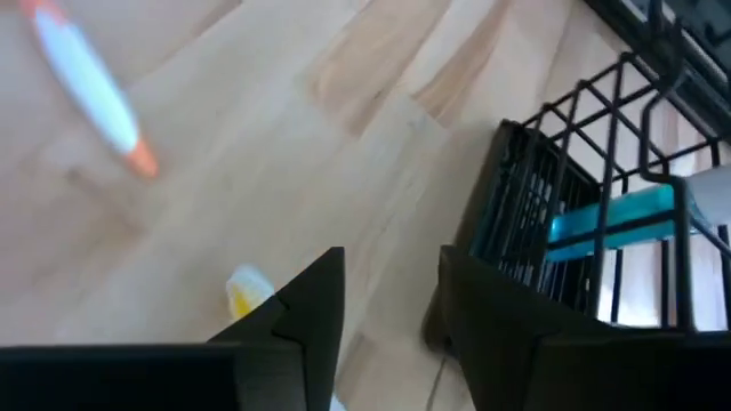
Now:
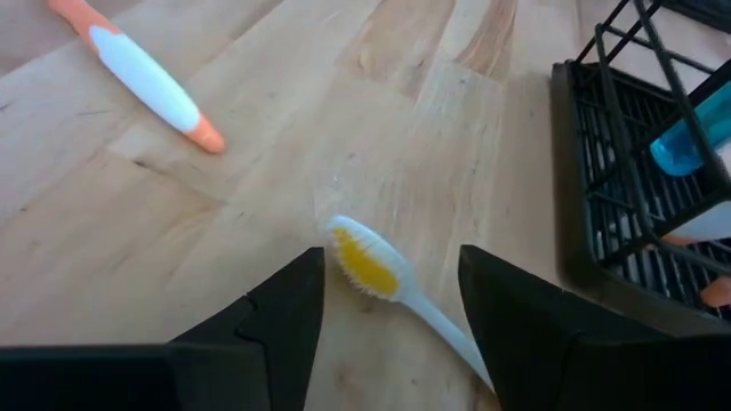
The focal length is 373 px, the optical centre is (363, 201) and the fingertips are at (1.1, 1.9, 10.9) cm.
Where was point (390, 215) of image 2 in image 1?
[295, 264]
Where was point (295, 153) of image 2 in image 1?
[226, 185]
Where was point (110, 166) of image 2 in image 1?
[37, 177]
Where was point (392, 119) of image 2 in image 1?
[328, 158]
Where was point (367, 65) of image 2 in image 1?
[323, 89]
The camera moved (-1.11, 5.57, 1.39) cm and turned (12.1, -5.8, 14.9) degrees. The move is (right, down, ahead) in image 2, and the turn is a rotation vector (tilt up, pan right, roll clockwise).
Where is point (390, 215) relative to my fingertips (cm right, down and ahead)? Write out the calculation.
Match in image 1: (295, 264)
Lens distortion: small
Corrected for the turn = (295, 264) rotated by (-12.1, 5.8, -14.9) degrees = (360, 359)
Disparity in y = 359 - 215 = 144 px
Pixels from centre = 359 - 201 = 158 px
Depth = (focal length · move down - pixels from centre · move ahead) / disparity = (373 · 5.57 - 158 · 1.39) / 144 = (2077.61 - 219.62) / 144 = 1857.99 / 144 = 12.9 cm
Right of the camera = (x - centre x) · depth / focal length = (390 - 363) · 12.9 / 373 = 0.9 cm
Down from the camera = (y - centre y) · depth / focal length = (215 - 201) · 12.9 / 373 = 0.5 cm
Offset = (right, down, depth) - fingertips = (0.9, 0.5, 12.9) - (1.1, 1.9, 10.9) = (-0.2, -1.4, 2.0) cm
Would closing now pinch that exact spot? no
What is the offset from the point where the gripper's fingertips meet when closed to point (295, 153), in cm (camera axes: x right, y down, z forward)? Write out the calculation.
Match in image 1: (226, 185)
Lens distortion: small
Corrected for the turn = (226, 185) rotated by (-12.1, 5.8, -14.9) degrees = (275, 294)
Disparity in y = 294 - 153 = 141 px
Pixels from centre = 294 - 201 = 93 px
Depth = (focal length · move down - pixels from centre · move ahead) / disparity = (373 · 5.57 - 93 · 1.39) / 141 = (2077.61 - 129.27) / 141 = 1948.34 / 141 = 13.8 cm
Right of the camera = (x - centre x) · depth / focal length = (295 - 363) · 13.8 / 373 = -2.5 cm
Down from the camera = (y - centre y) · depth / focal length = (153 - 201) · 13.8 / 373 = -1.8 cm
Offset = (right, down, depth) - fingertips = (-2.5, -1.8, 13.8) - (1.1, 1.9, 10.9) = (-3.6, -3.7, 2.9) cm
Would closing now pinch that exact spot? no
